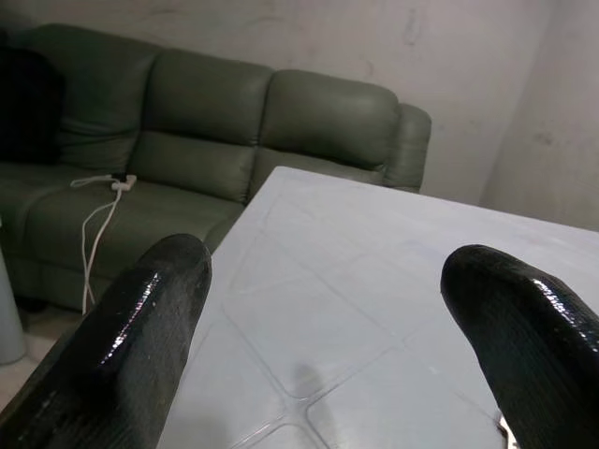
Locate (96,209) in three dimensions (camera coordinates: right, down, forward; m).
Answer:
(-0.577, -0.040, 1.041)

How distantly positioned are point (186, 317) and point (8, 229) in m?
1.20

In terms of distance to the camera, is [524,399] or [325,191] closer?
[524,399]

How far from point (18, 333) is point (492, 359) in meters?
1.24

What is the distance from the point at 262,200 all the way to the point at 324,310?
28.9 centimetres

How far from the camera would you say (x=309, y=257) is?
0.41 meters

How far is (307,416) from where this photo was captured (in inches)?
8.32

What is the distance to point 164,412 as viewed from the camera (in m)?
0.07

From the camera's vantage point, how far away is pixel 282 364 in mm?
247

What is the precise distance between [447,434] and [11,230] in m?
1.18

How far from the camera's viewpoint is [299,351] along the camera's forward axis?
262 mm

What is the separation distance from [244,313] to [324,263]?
0.442ft

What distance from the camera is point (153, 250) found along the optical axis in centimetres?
8.4

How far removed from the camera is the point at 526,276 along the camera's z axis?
0.245 feet

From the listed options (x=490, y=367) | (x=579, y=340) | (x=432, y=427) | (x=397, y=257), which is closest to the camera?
(x=579, y=340)

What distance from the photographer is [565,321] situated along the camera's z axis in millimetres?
64

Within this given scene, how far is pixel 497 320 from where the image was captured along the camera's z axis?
0.257 ft

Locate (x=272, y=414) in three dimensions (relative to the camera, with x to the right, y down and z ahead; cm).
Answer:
(-1.8, 10.5, 20.7)

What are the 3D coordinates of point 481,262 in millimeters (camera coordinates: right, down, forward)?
(40, 9, 87)

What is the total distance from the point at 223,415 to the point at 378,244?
33.0cm

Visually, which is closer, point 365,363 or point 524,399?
point 524,399

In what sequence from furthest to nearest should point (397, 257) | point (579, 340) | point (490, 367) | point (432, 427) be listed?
point (397, 257), point (432, 427), point (490, 367), point (579, 340)

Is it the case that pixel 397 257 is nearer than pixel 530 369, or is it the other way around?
pixel 530 369
